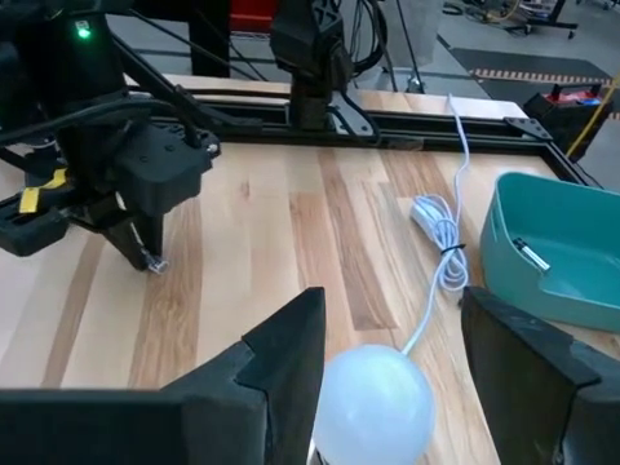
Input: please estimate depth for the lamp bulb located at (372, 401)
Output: 171 mm.
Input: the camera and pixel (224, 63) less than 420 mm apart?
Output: Nope.
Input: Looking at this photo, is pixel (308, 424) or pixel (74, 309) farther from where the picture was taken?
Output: Pixel (74, 309).
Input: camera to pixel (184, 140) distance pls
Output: 333 mm.
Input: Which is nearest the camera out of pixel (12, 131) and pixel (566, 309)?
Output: Pixel (12, 131).
